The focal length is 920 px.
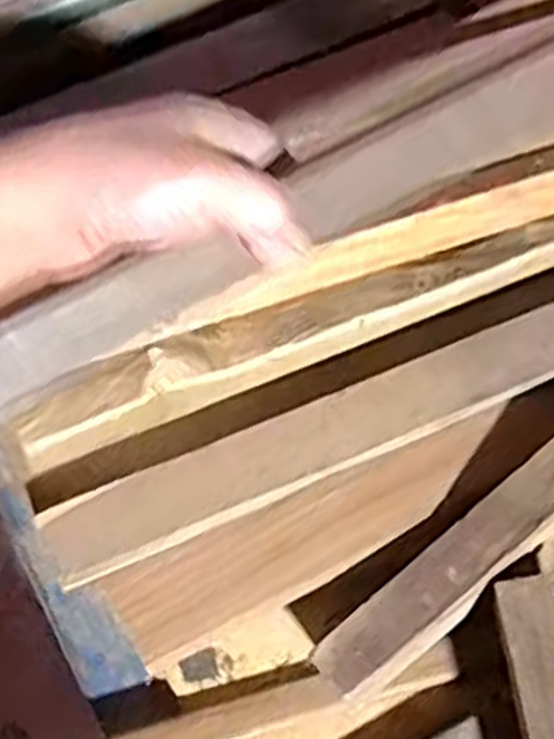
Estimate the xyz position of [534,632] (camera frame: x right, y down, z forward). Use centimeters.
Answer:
(14.0, 14.3, 49.3)

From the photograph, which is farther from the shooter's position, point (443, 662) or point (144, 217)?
point (443, 662)

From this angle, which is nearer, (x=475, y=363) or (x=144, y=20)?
(x=475, y=363)

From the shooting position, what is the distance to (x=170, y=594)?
1.687 feet

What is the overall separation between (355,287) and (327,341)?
0.035m

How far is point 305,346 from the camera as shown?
0.546m

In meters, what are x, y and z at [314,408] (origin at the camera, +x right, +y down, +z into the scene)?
(0.021, 0.023, 0.528)

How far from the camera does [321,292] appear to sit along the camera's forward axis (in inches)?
21.23

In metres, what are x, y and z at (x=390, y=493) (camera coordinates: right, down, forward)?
(0.068, 0.075, 0.551)

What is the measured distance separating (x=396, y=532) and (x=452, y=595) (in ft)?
0.175

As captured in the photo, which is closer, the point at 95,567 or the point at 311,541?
the point at 95,567

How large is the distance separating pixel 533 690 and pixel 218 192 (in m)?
0.309

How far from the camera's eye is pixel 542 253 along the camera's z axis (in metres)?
0.584

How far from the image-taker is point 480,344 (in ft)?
1.813

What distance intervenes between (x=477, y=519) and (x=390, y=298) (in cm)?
13.8

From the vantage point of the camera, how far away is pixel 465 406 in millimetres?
543

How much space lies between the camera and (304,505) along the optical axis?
54.4 centimetres

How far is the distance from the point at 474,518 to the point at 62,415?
23.8 cm

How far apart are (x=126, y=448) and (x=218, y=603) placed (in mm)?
110

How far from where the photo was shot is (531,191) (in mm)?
566

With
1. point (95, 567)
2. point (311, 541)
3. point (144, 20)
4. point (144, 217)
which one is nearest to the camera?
point (144, 217)

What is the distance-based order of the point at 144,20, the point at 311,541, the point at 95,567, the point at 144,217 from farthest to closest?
the point at 144,20 > the point at 311,541 > the point at 95,567 > the point at 144,217

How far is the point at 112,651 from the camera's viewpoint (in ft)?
1.883
